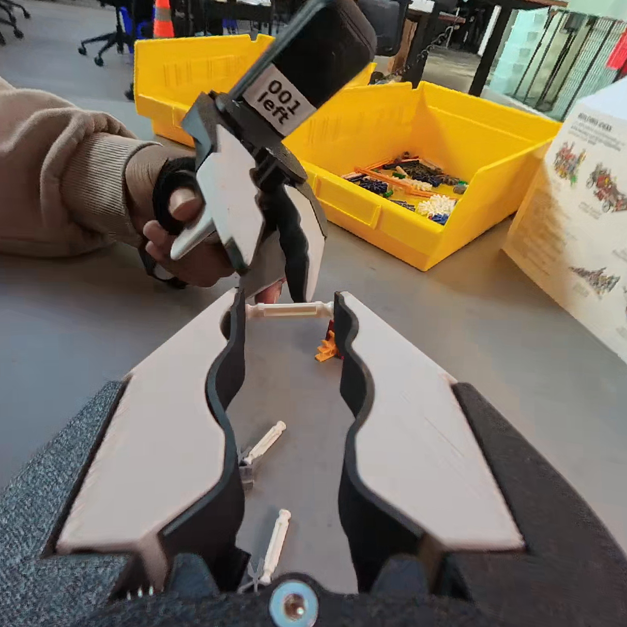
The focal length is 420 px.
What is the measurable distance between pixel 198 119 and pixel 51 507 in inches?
7.51

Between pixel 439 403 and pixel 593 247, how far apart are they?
35.8 centimetres

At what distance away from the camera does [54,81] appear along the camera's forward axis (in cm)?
294.2

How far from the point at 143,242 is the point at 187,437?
25.6cm

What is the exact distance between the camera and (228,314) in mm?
119

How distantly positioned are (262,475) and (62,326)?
0.551 ft

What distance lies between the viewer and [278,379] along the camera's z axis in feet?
0.869

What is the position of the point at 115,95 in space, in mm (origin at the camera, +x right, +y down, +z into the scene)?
(-1395, -1503, 2941)

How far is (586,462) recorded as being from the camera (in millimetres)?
259

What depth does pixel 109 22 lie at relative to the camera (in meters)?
4.582

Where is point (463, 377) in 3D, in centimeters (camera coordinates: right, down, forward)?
(10.5, 4.7, 30.0)

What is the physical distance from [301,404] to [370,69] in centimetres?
58.9

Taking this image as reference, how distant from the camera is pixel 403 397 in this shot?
9.1cm

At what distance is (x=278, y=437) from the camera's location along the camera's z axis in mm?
227

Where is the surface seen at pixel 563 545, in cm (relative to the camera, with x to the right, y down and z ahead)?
(3.7, 3.5, 6.3)

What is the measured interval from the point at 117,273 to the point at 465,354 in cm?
27.5

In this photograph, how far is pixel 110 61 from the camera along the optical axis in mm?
3638

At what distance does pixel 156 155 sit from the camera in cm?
28.5
